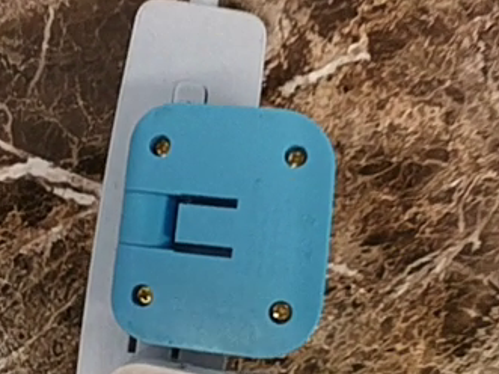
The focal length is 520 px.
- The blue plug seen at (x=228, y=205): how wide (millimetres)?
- 54 mm
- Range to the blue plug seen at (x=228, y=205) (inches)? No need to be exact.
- 5 in
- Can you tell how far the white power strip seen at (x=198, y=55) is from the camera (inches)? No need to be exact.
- 6 in
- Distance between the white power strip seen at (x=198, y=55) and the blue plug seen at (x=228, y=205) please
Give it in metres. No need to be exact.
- 0.05 m
